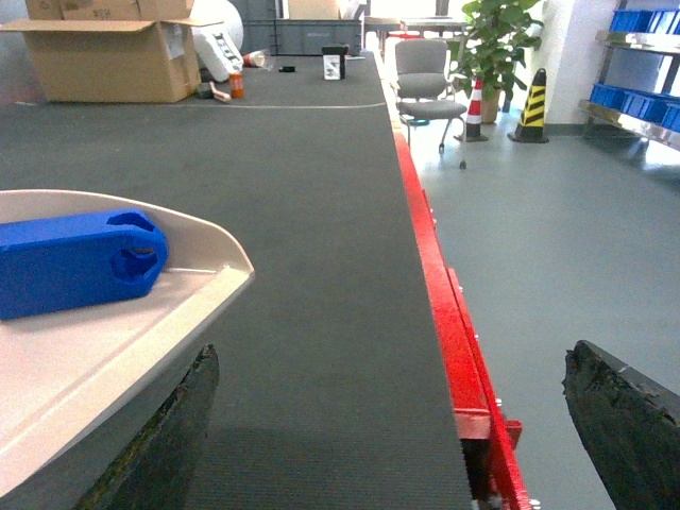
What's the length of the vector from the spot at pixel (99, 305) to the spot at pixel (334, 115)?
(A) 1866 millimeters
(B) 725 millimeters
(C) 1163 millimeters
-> (C)
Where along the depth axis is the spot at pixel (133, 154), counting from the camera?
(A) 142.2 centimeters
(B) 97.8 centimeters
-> (B)
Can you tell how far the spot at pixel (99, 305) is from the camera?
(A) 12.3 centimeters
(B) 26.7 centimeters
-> (B)
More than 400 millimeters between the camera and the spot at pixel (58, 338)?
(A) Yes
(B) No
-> (B)
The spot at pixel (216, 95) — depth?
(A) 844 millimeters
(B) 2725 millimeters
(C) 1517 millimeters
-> (C)
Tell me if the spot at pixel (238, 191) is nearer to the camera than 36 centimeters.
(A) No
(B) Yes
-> (A)
